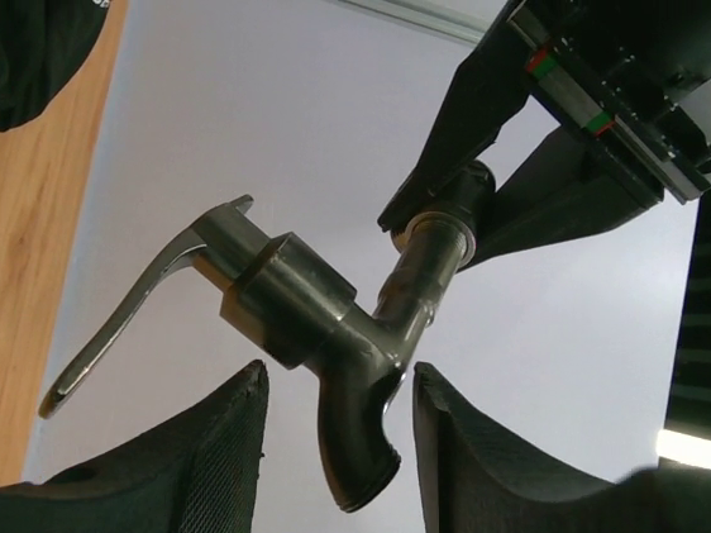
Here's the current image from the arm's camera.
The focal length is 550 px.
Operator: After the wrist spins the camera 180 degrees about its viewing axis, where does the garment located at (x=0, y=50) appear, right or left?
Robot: right
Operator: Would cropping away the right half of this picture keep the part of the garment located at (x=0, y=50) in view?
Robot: yes
